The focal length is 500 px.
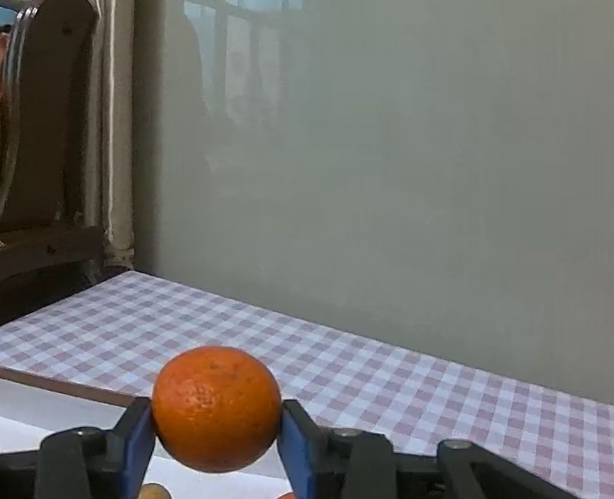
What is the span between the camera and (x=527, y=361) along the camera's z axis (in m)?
0.50

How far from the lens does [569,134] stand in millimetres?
439

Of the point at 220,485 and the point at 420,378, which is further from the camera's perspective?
the point at 420,378

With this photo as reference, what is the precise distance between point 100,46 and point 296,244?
379 millimetres

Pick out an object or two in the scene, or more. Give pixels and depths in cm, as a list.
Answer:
- counter (467, 392): 43.4 cm
- orange (216, 407): 12.0 cm

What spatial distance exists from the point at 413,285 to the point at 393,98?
199mm

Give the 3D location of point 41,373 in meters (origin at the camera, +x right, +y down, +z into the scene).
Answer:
(-0.229, 0.107, 0.387)

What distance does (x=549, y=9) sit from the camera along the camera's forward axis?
0.42m

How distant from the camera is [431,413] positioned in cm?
39.9

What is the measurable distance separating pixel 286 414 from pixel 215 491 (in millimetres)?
192

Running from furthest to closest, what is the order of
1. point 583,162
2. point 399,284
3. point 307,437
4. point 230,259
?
point 230,259
point 399,284
point 583,162
point 307,437

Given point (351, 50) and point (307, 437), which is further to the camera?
point (351, 50)

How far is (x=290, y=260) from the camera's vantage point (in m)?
0.61

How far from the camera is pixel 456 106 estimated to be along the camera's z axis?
0.49m

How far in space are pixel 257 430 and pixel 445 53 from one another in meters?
0.46

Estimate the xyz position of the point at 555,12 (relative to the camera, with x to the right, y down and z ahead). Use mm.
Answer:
(254, -233, 417)

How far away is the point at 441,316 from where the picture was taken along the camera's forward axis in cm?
53.6

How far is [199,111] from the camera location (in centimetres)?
62.8
